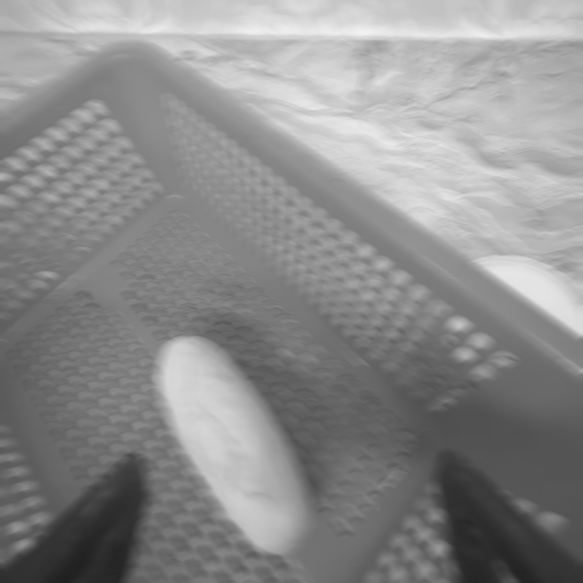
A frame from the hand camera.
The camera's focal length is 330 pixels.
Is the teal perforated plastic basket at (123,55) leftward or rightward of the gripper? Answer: left
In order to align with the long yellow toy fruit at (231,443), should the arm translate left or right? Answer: left
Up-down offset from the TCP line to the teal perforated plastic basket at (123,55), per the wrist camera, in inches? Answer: 4.6 up
